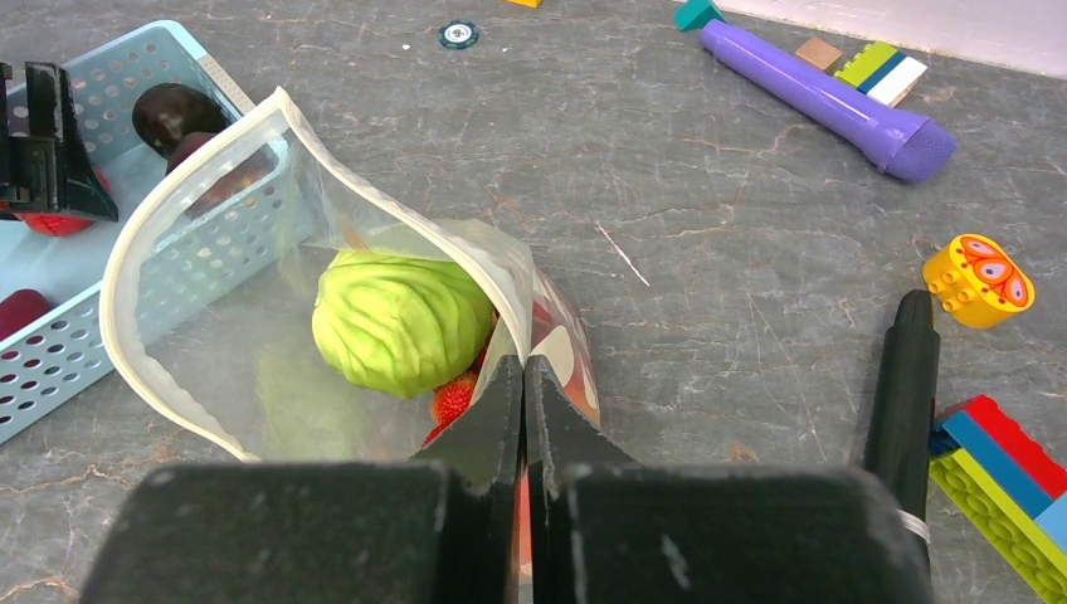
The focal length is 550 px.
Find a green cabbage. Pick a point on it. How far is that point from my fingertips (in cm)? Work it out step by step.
Where the fingertips would meet: pixel (524, 365), depth ≈ 15.0 cm
Green cabbage: pixel (396, 322), depth ≈ 26.2 cm
Ahead = object depth - fingertip depth = 26.2 - 15.0 = 11.2 cm
Right of the fingertips ≈ -6.3 cm
Down from the fingertips ≈ -0.8 cm
Straight-line distance = √(ahead² + right² + down²) = √(11.2² + (-6.3)² + (-0.8)²) = 12.9 cm
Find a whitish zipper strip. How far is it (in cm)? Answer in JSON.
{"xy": [120, 315], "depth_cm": 19.1}
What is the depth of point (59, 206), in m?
0.363
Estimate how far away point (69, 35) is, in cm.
55.4
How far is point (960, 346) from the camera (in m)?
0.386
